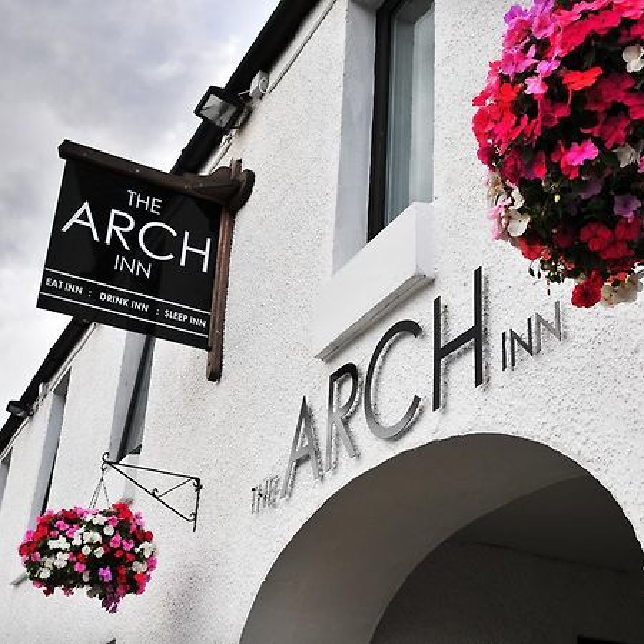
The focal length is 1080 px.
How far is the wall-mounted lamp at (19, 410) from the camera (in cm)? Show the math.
Edge pixels: (8, 401), (30, 416)
Real span: about 30.7 cm
Span in pixels = sqrt((30 - 8)^2 + (416 - 401)^2) = 27 px
Depth = focal length * real span / span in pixels = 1080 * 30.7 / 27 = 1228.0 cm
